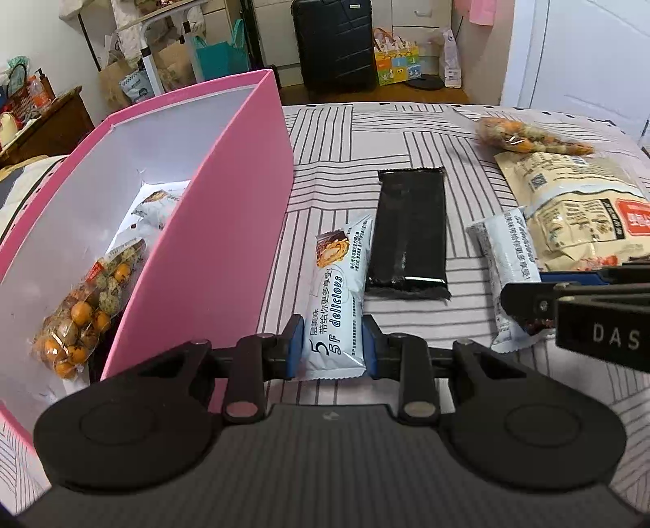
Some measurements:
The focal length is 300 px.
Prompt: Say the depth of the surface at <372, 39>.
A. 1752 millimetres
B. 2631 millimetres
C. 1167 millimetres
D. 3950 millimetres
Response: C. 1167 millimetres

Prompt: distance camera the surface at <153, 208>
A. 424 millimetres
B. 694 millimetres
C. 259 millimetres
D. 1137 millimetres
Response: C. 259 millimetres

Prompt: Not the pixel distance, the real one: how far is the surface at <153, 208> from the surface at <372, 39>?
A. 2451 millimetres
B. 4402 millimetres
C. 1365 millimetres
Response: C. 1365 millimetres

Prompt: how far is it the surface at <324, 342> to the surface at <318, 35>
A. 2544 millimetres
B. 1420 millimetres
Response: B. 1420 millimetres

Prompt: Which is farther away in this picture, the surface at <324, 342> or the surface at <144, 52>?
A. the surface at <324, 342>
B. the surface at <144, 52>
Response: B. the surface at <144, 52>

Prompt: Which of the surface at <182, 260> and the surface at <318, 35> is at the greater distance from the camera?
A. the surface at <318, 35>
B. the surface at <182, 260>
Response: A. the surface at <318, 35>

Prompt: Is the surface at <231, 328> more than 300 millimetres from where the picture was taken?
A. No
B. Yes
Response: A. No

